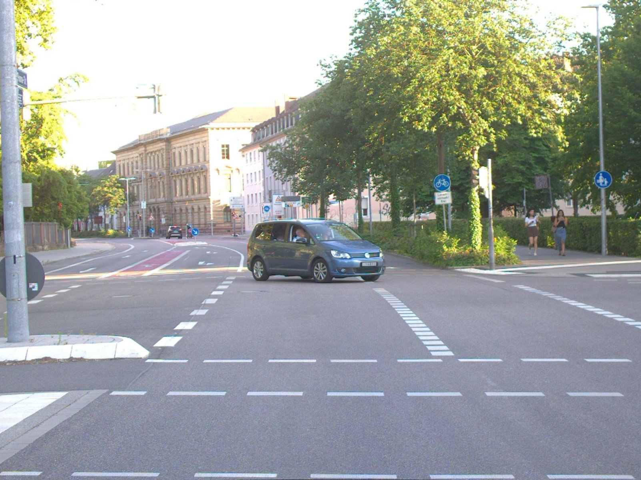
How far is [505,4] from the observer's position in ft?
141

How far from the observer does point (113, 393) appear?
12.2 metres

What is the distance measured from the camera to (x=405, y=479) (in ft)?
26.9

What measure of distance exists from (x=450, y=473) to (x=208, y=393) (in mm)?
4448

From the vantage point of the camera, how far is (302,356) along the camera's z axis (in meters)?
15.8

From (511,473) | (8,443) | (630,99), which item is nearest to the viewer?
(511,473)

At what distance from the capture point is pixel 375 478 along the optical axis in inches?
322

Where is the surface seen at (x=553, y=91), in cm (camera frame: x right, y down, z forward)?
(736, -468, 4327)

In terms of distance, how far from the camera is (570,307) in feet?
77.6

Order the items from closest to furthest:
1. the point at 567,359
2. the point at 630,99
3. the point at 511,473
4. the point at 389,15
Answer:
the point at 511,473, the point at 567,359, the point at 630,99, the point at 389,15

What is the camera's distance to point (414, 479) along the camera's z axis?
8.21 metres

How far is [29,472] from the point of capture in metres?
8.35

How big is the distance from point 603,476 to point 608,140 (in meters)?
46.5

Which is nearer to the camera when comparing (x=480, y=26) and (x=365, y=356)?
(x=365, y=356)

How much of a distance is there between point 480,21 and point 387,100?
18.6 ft

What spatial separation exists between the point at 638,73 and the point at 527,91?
6.42 meters

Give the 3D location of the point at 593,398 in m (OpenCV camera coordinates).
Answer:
(2.39, 1.38, 11.99)

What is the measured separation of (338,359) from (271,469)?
7090mm

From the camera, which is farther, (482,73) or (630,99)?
(630,99)

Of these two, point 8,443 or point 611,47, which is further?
point 611,47

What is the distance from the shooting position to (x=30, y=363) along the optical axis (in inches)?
606

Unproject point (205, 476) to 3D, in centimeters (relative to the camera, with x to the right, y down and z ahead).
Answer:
(-69, 142, 827)

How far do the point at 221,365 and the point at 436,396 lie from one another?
3.32 metres
